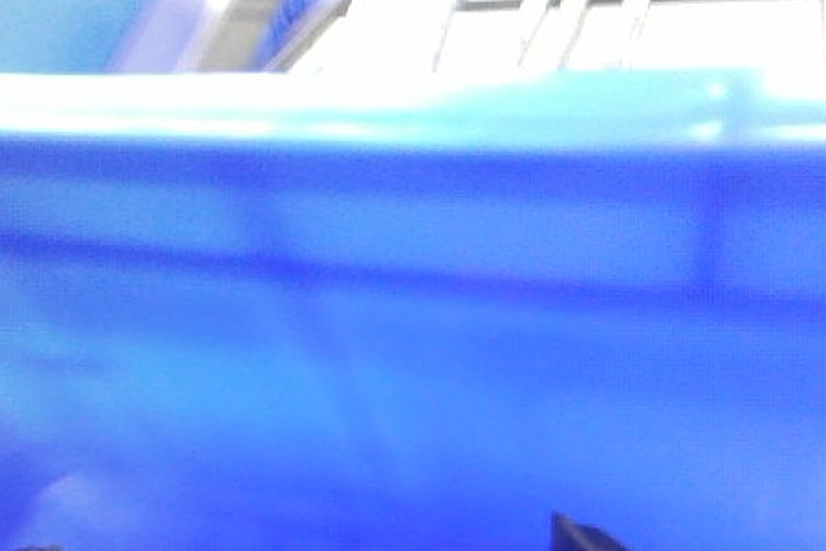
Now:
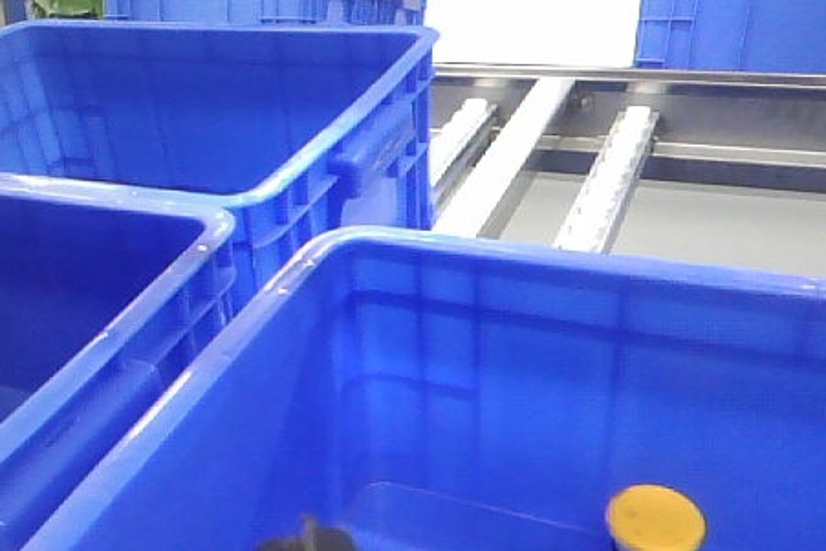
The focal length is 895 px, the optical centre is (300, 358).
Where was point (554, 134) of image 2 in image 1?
out of view
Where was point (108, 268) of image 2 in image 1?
out of view
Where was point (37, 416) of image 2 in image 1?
out of view
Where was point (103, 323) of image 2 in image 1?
out of view
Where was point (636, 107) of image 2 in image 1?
out of view
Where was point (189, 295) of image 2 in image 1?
out of view
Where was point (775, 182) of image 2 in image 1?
out of view
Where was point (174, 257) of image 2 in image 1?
out of view
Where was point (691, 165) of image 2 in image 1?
out of view
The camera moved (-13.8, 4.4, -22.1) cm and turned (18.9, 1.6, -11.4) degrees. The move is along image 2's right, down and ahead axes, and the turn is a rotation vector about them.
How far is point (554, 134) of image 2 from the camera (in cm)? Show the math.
Match in image 1: out of view, so can't triangulate
Depth ~ 90.7 cm
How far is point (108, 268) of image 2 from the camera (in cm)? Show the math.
Match in image 1: out of view, so can't triangulate
Depth ~ 47.9 cm
